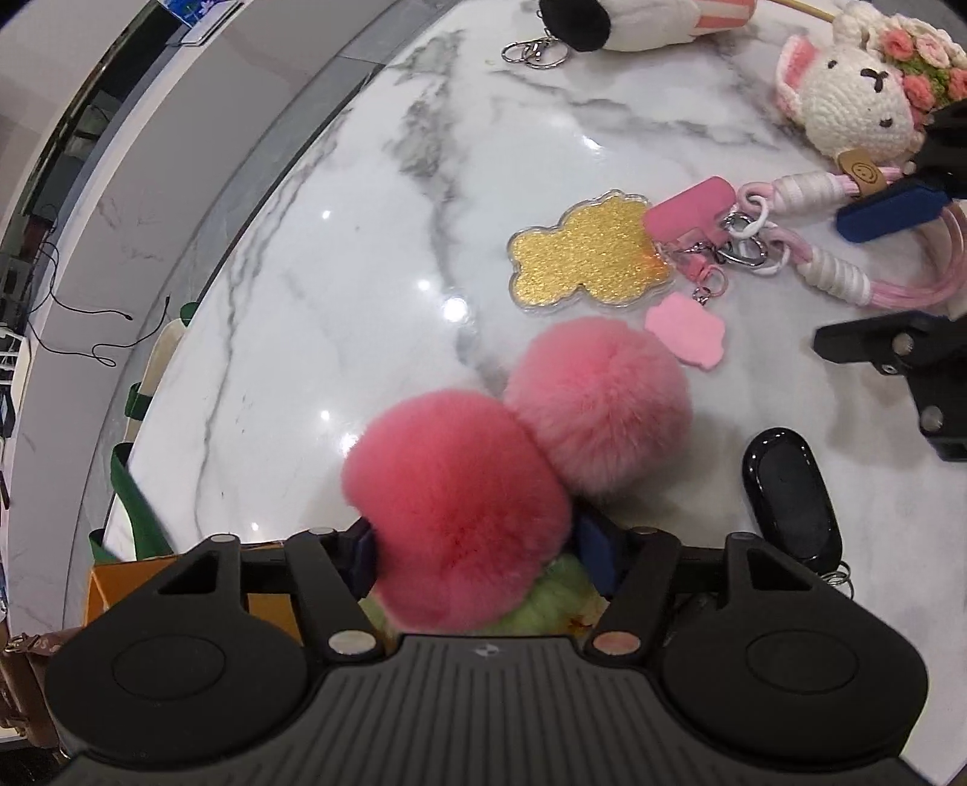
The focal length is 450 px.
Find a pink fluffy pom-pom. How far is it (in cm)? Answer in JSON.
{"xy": [599, 391], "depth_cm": 12.5}
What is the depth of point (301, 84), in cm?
85.4
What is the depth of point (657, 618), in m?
0.07
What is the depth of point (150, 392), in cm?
40.0
